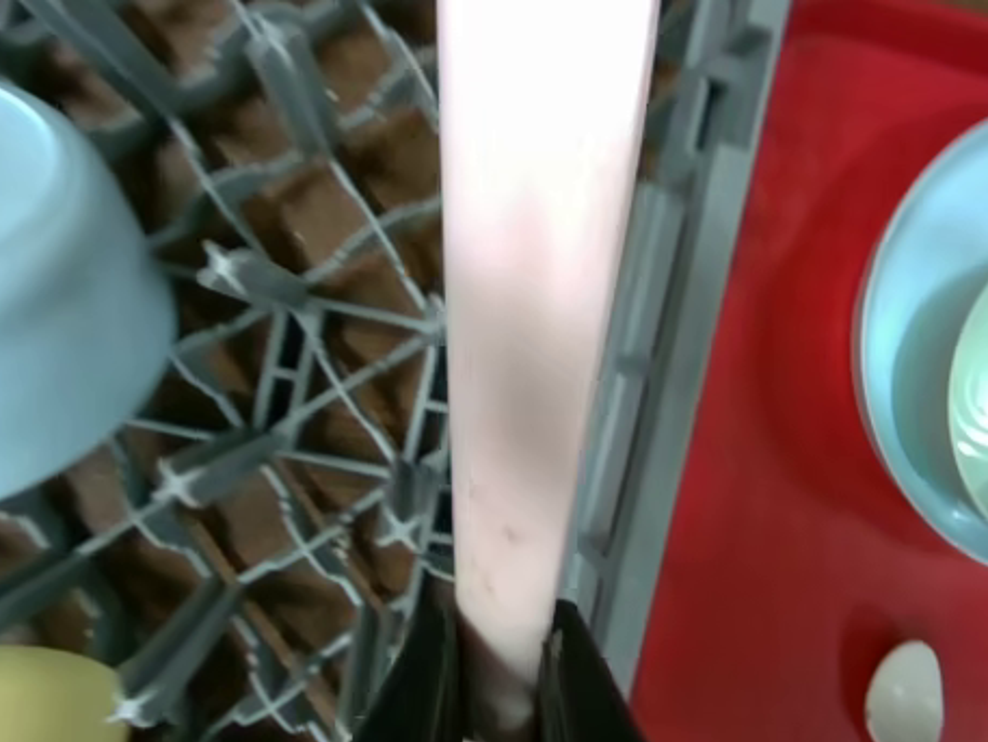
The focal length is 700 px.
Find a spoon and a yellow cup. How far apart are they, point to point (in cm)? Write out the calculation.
Spoon: at (904, 704), depth ≈ 28.0 cm
Yellow cup: at (5, 721), depth ≈ 17.3 cm
Gap across the image ≈ 28.8 cm
Depth gap = 28.0 − 17.3 = 10.7 cm
Total distance = √(gap across the image² + depth gap²) = √(28.8² + 10.7²) = 30.7 cm
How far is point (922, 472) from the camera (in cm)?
27.1
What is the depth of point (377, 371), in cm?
24.0
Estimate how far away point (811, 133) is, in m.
0.27
